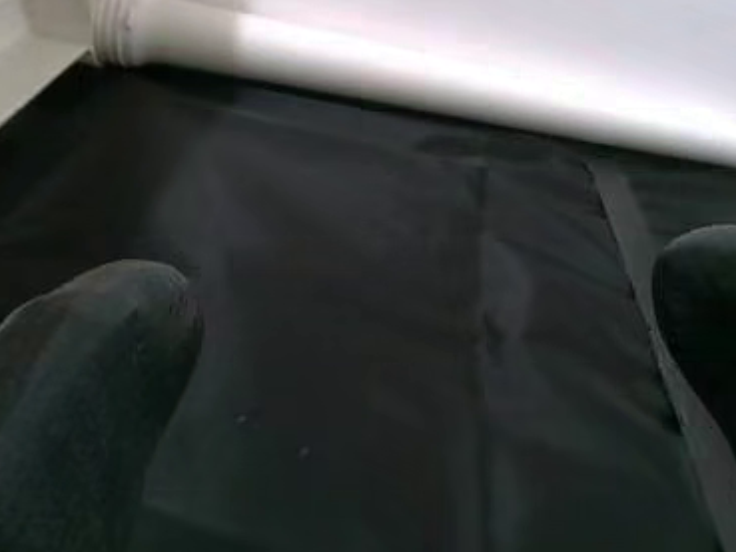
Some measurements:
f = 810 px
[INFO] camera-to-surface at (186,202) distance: 33 cm.
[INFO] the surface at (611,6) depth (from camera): 44 cm.
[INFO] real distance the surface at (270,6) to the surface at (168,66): 7 cm.
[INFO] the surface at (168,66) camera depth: 45 cm.
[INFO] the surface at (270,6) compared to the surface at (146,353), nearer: The surface at (146,353).
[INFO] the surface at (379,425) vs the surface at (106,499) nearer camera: The surface at (106,499).
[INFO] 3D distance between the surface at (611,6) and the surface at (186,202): 26 cm.
